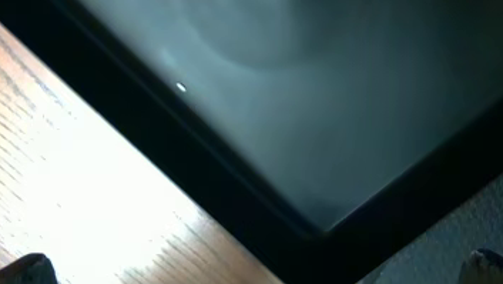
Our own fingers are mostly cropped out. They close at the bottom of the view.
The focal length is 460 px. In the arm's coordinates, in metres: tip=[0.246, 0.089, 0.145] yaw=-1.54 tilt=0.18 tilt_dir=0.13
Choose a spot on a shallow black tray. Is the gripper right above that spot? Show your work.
Shallow black tray: pixel (384, 44)
Where the gripper would land: (261, 94)
Gap right in the image ≈ 0.062 m
Gap up in the image ≈ 0.027 m
Image right, in the arm's axes = (cos(yaw), sin(yaw)) = (cos(-1.54), sin(-1.54)) = (0.031, -1.000)
Image up, in the arm's axes = (-sin(yaw), cos(yaw)) = (1.000, 0.031)
Move = gap right × image right + gap up × image up = 0.062 × (0.031, -1.000) + 0.027 × (1.000, 0.031) = (0.029, -0.061) m
New position = tip + move = (0.246, 0.089) + (0.029, -0.061) = (0.275, 0.028) m
Length of the move = √(0.029² + (-0.061)²) = 0.068 m
Lined up (within 0.02 m)? 0.068 ≥ 0.02, so no
